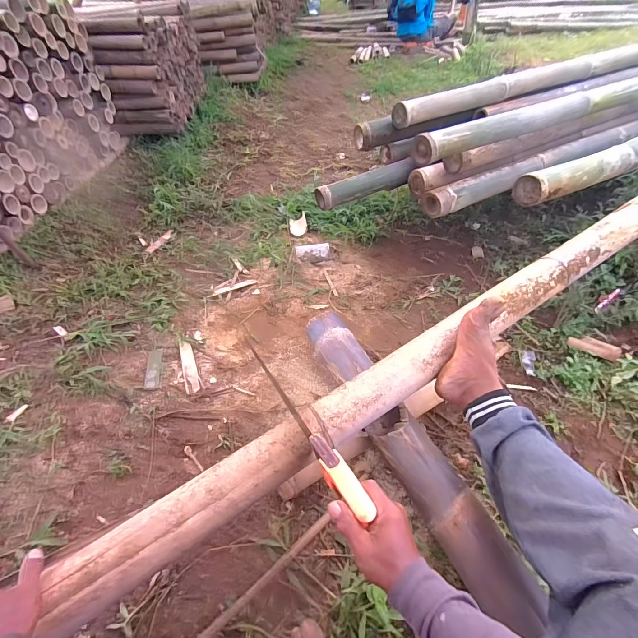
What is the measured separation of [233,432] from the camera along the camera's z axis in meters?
0.860

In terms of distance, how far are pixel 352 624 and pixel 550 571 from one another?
339 millimetres

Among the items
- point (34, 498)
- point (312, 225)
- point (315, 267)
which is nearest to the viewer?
point (34, 498)

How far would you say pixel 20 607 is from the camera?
1.467 ft

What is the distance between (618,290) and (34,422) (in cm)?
173.3

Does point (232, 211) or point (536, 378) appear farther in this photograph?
point (232, 211)

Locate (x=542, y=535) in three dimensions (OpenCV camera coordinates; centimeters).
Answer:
(28.1, 27.2, 45.0)

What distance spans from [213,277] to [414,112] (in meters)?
0.929

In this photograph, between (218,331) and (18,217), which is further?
(18,217)

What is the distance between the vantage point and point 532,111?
1.009 m

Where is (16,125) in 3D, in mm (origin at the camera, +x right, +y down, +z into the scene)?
(-1260, -809, 1496)

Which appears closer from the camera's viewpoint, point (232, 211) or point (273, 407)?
point (273, 407)

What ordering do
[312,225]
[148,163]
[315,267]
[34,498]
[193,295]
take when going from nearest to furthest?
[34,498], [193,295], [315,267], [312,225], [148,163]

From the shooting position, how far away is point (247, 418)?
0.892 m

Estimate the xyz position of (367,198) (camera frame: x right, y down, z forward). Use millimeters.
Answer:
(225, -559, 1665)

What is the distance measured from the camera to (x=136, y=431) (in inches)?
33.76

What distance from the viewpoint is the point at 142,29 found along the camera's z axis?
6.569ft

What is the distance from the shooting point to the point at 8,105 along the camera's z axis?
1.460 m

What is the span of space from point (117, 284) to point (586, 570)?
1.387m

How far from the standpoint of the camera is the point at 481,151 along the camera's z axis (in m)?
1.174

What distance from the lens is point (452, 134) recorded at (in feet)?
3.001

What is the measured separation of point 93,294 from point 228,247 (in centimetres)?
51.9

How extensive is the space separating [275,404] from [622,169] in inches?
49.59
